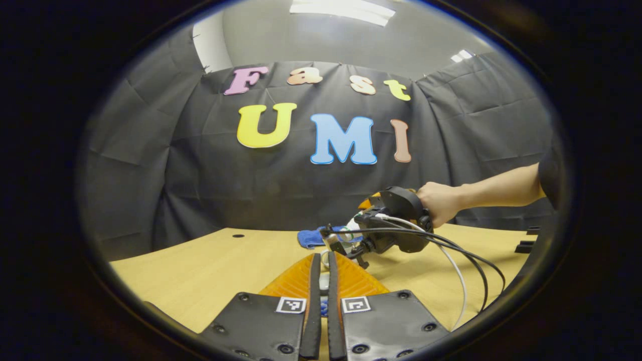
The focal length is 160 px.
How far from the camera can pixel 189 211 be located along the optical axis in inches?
26.54

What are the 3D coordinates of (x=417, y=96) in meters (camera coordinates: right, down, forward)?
(0.760, -0.814, 0.966)

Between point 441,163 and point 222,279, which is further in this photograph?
point 441,163

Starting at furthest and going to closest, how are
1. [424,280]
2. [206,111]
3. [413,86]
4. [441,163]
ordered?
1. [413,86]
2. [441,163]
3. [206,111]
4. [424,280]

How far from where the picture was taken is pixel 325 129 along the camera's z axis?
2.739ft

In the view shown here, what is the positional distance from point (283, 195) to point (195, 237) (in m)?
0.636

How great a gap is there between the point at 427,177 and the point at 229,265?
1.121 meters

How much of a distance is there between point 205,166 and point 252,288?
2.534 ft

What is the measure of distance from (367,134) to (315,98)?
0.411 metres

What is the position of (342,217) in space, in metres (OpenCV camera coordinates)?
(0.096, 0.199, 0.831)

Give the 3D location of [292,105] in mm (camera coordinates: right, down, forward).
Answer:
(-186, -521, 836)

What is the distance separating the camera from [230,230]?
0.711 meters

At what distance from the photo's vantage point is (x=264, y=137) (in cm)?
78.0

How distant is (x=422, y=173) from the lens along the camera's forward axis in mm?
908

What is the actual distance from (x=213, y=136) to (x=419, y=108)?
1.414 metres

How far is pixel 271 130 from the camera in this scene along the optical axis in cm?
79.8

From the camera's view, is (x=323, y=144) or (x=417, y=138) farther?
(x=417, y=138)

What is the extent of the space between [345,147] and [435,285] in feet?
2.597

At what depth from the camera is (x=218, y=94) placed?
73.9cm

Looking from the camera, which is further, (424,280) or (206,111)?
(206,111)

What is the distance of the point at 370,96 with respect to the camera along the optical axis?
0.921 meters

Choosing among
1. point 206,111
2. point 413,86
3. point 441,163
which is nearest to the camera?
point 206,111

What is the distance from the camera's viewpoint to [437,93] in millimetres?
840
